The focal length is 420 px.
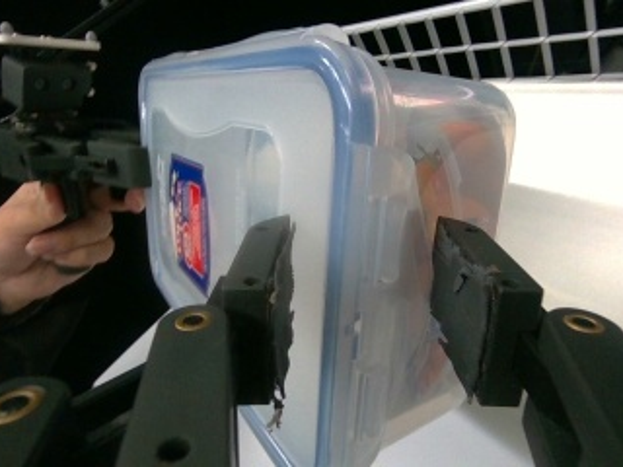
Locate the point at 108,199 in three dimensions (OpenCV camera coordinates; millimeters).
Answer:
(-139, -23, 291)

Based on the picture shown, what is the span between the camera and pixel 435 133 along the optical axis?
0.392 feet

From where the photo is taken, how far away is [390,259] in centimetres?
9.8

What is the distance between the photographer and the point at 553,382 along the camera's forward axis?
0.06 m

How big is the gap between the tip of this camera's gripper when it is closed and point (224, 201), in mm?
86

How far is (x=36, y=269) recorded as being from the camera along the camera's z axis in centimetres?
31.1

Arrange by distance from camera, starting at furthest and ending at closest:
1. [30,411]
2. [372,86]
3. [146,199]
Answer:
[146,199] → [372,86] → [30,411]

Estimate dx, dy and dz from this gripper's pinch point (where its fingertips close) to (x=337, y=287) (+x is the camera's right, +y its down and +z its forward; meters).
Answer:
(-0.005, 0.004, -0.016)

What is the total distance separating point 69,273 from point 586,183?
0.45 m

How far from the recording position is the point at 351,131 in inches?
3.45

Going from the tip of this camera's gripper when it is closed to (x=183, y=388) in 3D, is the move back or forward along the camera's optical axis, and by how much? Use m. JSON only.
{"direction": "back", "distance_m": 0.055}

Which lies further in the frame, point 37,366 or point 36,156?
point 37,366

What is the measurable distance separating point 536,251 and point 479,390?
356 mm

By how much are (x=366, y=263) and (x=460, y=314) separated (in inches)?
0.89

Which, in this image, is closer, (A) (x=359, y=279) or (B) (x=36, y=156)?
(A) (x=359, y=279)

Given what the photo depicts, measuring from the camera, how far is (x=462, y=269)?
0.09 m

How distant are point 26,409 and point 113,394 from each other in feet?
0.04

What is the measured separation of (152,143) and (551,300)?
329mm

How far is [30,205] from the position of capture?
0.27 meters

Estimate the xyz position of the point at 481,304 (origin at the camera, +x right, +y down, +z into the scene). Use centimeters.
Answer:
(3.1, 1.3, 7.7)

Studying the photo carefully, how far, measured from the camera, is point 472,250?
0.286 feet

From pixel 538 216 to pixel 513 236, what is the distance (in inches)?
1.22

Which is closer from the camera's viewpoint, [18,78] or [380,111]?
[380,111]

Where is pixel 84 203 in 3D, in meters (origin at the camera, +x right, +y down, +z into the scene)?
(-0.151, -0.020, 0.283)

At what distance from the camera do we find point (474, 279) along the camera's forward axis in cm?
8.1

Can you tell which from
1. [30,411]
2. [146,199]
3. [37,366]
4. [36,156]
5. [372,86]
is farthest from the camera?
[37,366]

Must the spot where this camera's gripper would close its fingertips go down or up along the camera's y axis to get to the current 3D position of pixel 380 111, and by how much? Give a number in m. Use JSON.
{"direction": "up", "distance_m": 0.034}
